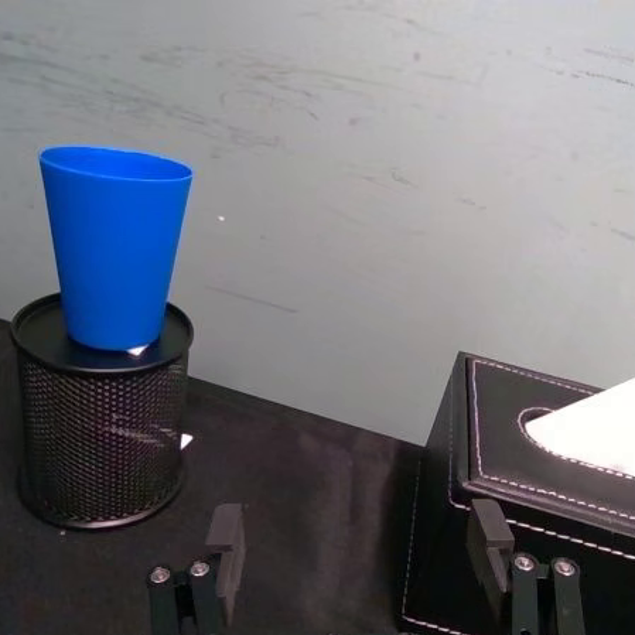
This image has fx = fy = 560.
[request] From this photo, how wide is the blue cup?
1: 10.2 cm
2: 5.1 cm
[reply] 2
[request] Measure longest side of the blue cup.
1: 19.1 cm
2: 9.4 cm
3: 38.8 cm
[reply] 2
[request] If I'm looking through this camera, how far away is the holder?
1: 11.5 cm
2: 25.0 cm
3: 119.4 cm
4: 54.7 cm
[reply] 2
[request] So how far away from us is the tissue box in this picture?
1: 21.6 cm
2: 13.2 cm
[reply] 1
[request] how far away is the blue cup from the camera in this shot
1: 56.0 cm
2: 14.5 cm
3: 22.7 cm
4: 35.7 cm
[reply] 3
